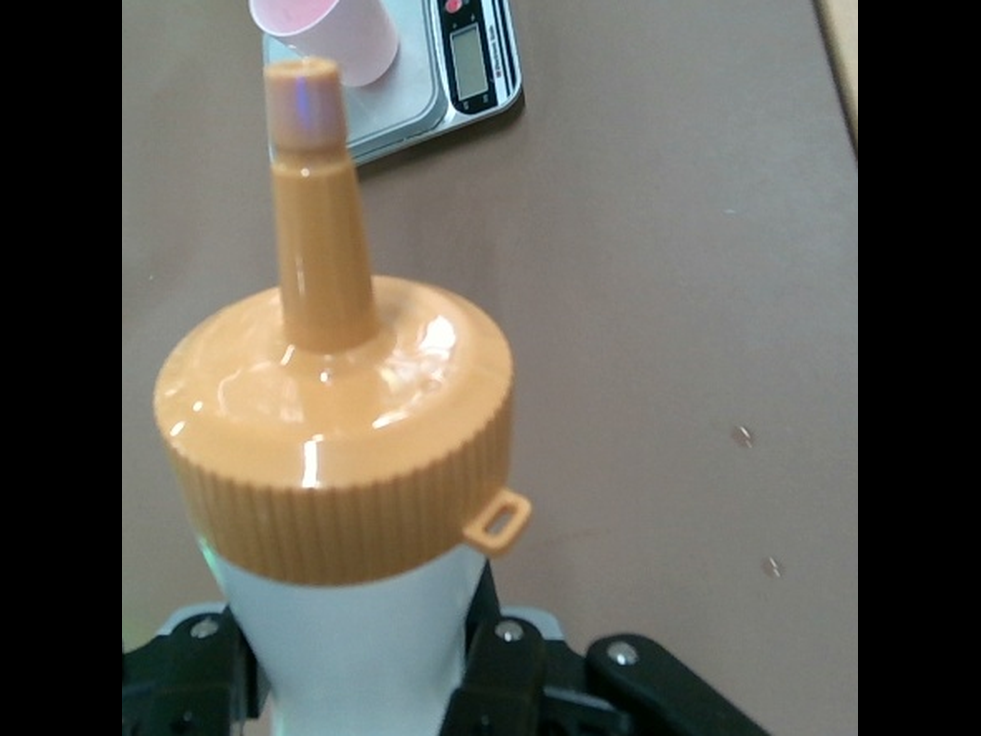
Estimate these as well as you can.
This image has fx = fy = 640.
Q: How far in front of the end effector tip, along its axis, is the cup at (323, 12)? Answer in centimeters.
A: around 26.6 cm
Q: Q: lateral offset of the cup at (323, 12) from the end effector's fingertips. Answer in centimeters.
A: left by 4.7 cm
